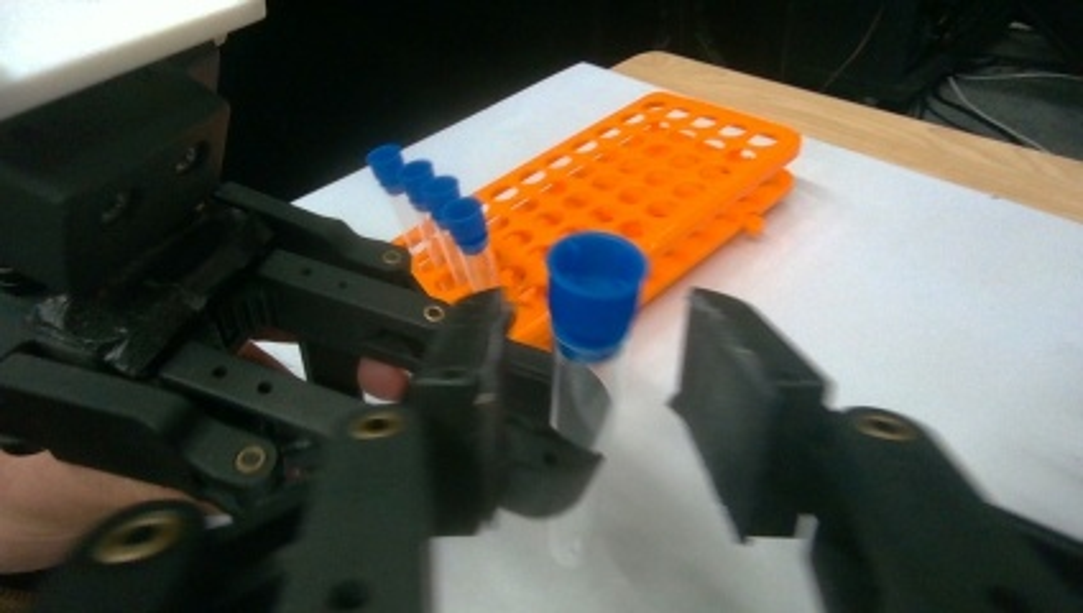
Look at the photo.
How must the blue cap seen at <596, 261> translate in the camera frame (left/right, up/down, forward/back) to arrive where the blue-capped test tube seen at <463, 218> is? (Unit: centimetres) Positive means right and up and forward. (-4, +3, +12)
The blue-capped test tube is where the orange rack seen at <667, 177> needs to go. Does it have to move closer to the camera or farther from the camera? closer
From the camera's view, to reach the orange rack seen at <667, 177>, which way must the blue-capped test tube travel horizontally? right
